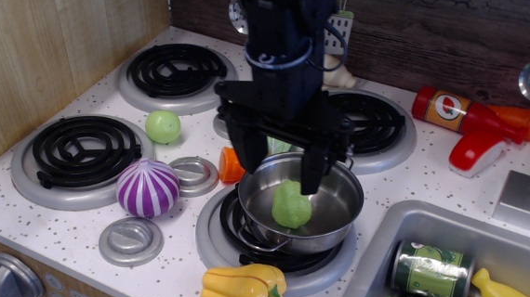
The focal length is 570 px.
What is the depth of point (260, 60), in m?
0.333
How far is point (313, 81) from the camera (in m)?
0.368
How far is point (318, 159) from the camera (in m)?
0.368
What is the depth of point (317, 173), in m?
0.379
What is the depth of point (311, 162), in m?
0.375
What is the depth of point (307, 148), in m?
0.373
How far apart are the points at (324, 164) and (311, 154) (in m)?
0.014
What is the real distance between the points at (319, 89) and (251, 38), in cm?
7.2
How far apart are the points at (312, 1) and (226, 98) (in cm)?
11.2
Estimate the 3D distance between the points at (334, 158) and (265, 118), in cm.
5.3
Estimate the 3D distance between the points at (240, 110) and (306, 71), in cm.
6.0
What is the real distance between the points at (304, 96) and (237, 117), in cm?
5.1
